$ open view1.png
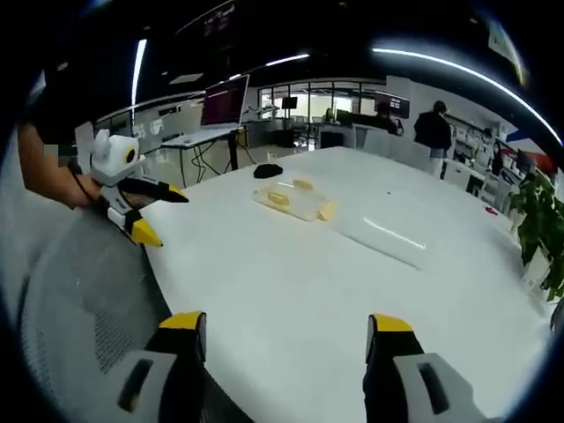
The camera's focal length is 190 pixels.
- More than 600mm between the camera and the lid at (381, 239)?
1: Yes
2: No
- 2
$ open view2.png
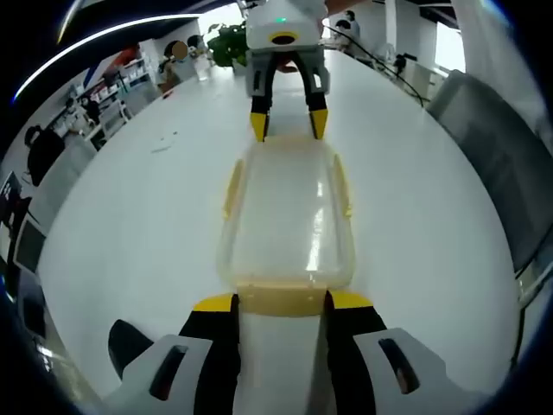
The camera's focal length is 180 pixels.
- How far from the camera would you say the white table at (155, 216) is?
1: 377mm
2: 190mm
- 2
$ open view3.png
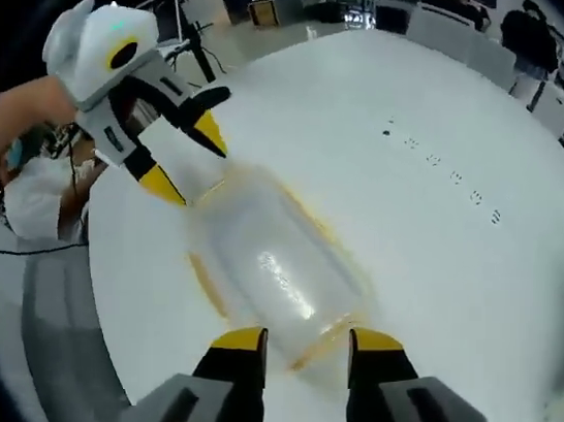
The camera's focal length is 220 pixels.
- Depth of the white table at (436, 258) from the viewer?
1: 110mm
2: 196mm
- 2
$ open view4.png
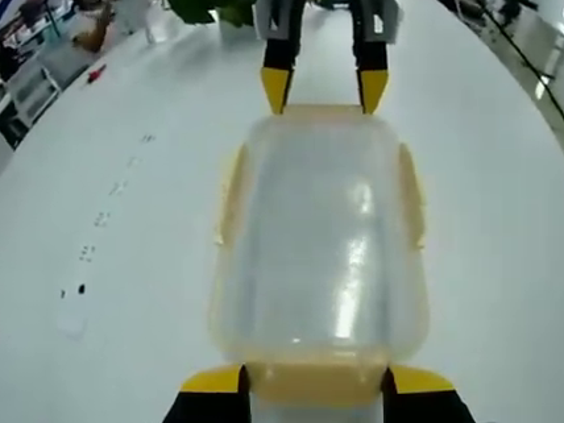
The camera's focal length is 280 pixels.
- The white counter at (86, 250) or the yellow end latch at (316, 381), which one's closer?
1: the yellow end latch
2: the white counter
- 1
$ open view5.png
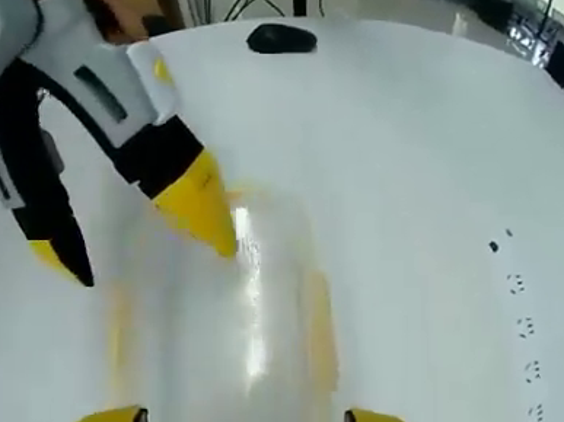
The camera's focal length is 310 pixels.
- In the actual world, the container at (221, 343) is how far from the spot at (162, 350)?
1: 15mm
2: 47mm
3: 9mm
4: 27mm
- 2
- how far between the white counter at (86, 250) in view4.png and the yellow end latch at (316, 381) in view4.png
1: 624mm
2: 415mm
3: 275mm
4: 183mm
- 3
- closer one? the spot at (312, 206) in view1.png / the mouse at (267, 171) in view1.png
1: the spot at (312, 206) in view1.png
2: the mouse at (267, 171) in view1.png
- 1
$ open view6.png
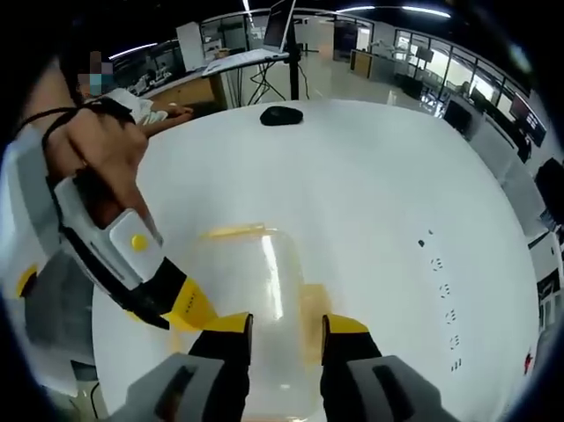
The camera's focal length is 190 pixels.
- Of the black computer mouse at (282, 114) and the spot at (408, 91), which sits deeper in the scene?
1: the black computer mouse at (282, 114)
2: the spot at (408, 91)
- 2
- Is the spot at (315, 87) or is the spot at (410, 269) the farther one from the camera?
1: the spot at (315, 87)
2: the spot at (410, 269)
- 1
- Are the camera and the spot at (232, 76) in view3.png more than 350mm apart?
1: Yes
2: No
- 1
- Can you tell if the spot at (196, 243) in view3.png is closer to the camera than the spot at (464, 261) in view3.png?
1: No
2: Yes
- 1
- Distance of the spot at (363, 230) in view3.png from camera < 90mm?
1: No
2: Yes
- 1
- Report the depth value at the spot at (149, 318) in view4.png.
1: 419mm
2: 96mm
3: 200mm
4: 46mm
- 3
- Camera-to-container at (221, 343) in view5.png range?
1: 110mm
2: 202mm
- 2
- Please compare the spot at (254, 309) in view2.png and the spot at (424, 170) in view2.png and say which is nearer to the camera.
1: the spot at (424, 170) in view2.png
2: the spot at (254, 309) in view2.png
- 2
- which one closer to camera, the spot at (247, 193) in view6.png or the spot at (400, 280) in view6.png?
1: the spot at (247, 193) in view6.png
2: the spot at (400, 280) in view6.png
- 2
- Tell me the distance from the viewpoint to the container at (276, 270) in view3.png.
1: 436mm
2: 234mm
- 2
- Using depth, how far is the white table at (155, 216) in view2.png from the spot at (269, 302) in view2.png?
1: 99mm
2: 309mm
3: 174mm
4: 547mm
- 3
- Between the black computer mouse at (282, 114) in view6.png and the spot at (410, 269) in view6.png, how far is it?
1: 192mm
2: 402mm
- 2
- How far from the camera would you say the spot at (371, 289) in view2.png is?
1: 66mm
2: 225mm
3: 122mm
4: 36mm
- 3
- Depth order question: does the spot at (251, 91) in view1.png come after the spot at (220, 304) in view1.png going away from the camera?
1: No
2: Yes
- 2
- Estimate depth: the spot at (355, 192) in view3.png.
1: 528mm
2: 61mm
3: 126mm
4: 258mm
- 4
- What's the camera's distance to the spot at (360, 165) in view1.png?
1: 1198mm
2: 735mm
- 2
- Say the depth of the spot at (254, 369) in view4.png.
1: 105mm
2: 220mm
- 1
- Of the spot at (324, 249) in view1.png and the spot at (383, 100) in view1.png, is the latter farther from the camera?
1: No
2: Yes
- 2
